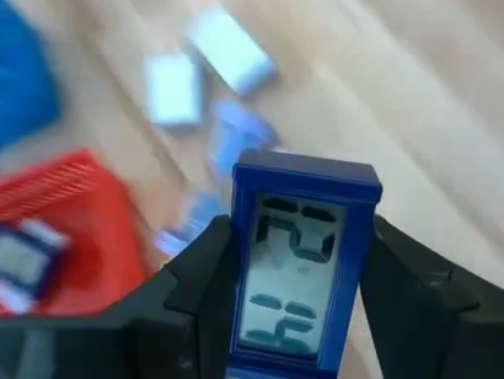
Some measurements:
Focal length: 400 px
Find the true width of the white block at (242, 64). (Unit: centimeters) roughly 3.4 centimeters
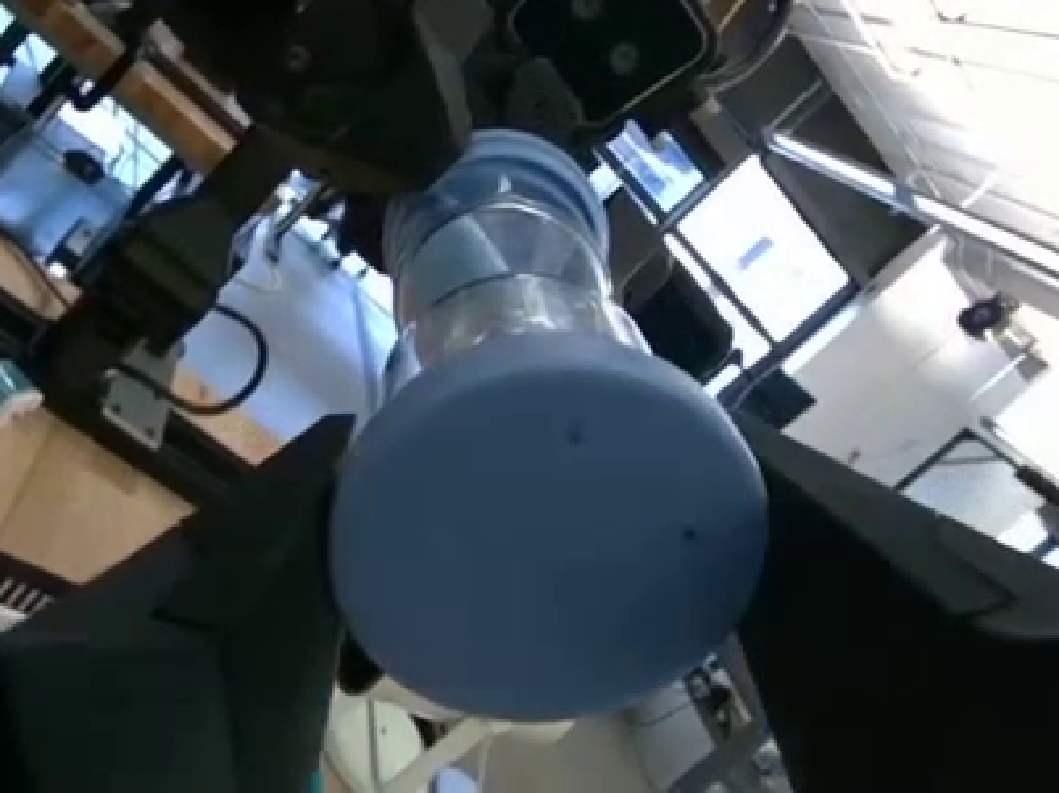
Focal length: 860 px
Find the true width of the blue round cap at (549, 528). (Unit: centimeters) roughly 4.2 centimeters
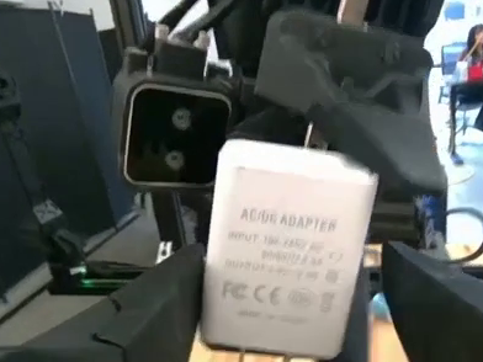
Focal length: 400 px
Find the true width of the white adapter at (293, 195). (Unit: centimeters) roughly 3.8 centimeters
